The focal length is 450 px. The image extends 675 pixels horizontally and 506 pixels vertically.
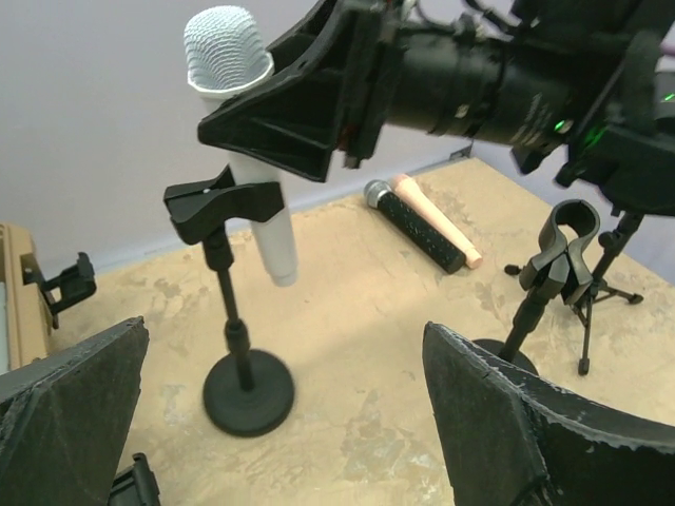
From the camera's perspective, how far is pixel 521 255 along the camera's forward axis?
776mm

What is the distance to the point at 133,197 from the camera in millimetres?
666

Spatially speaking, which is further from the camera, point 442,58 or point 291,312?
point 291,312

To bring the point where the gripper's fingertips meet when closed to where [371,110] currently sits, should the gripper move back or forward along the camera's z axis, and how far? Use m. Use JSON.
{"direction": "forward", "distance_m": 0.090}

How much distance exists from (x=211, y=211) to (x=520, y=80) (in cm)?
20.5

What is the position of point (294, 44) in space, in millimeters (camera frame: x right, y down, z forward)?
(-26, -123, 267)

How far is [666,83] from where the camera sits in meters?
0.24

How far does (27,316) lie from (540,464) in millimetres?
450

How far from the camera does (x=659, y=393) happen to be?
1.952ft

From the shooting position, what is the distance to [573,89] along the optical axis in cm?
24.4

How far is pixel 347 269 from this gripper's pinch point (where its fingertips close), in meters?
0.57

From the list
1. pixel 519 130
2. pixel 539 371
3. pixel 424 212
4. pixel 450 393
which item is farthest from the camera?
pixel 424 212

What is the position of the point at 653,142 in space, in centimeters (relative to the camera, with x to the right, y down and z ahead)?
(15.1, -5.3, 22.6)

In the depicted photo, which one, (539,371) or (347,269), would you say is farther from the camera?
(347,269)

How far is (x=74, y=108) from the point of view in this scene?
0.55 metres

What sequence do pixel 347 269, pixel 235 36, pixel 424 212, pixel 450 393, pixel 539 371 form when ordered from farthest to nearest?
pixel 424 212, pixel 347 269, pixel 539 371, pixel 235 36, pixel 450 393

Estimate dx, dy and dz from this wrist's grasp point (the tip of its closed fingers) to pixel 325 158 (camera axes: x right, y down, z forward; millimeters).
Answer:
(10, -79, 108)

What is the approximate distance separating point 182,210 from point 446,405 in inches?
9.45

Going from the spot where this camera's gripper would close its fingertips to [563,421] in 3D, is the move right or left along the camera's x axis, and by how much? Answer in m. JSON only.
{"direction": "right", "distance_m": 0.054}

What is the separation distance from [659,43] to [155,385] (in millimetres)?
560

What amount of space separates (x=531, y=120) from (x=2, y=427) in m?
0.26

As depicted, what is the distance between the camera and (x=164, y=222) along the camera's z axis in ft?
2.37

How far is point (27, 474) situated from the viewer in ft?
0.26

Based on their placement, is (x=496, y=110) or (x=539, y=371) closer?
(x=496, y=110)

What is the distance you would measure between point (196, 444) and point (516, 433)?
0.49 m

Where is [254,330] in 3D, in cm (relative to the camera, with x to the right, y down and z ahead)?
(-11.5, 10.7, 61.9)

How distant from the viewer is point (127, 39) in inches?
21.00
